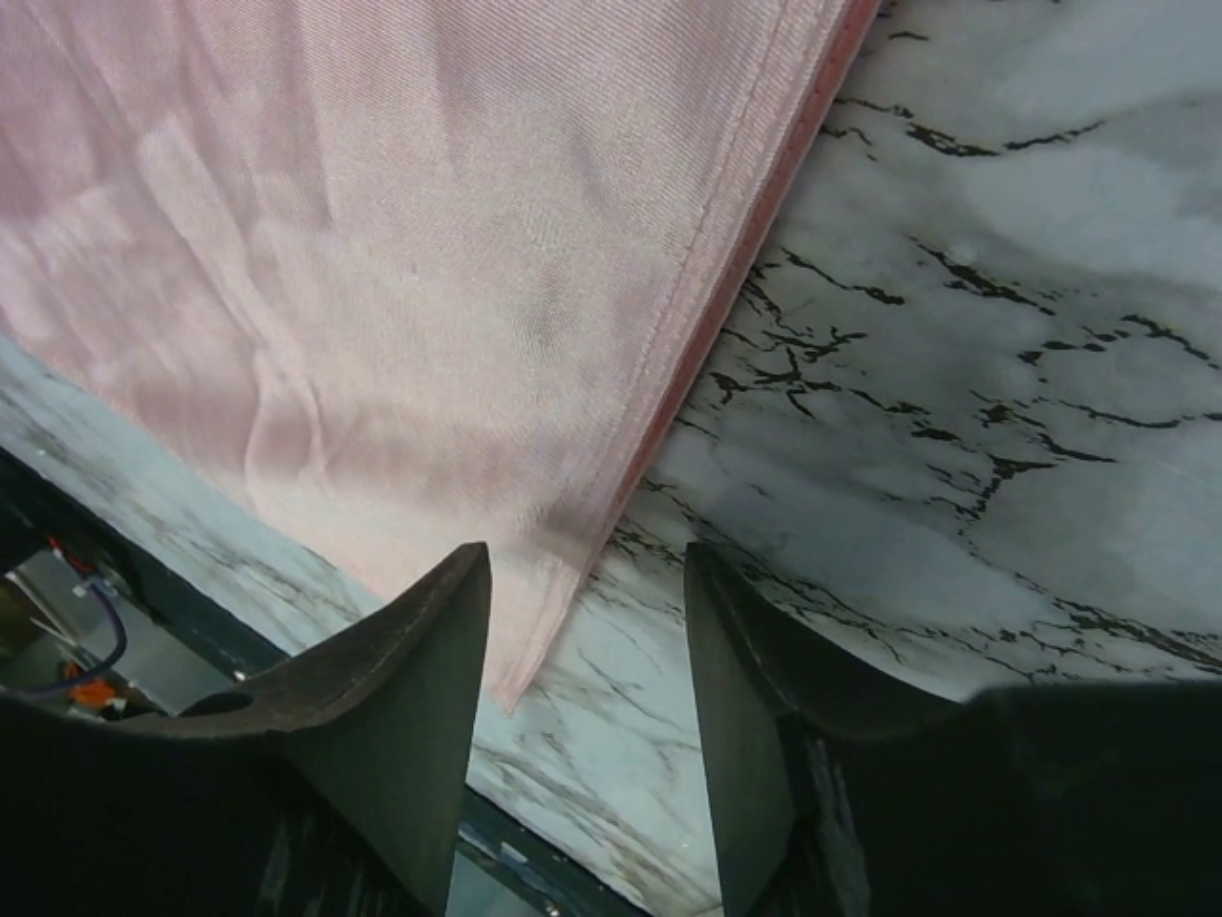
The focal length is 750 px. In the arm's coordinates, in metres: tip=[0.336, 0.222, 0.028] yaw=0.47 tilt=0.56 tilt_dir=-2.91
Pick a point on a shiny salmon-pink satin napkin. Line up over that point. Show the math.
Shiny salmon-pink satin napkin: pixel (401, 258)
Where the gripper would land: (612, 528)
Offset right in the picture ≈ -0.044 m
Offset up in the picture ≈ 0.049 m
Picture right, in the arm's axes = (cos(yaw), sin(yaw)) = (cos(0.47), sin(0.47)) = (0.892, 0.453)
Picture up, in the arm's axes = (-sin(yaw), cos(yaw)) = (-0.453, 0.892)
Move = offset right × picture right + offset up × picture up = -0.044 × (0.892, 0.453) + 0.049 × (-0.453, 0.892) = (-0.061, 0.024) m
Target = tip + move = (0.336, 0.222) + (-0.061, 0.024) = (0.275, 0.246) m
Distance to move = √((-0.061)² + 0.024²) = 0.066 m
Lined up before the move (within 0.02 m)? 0.066 ≥ 0.02, so no
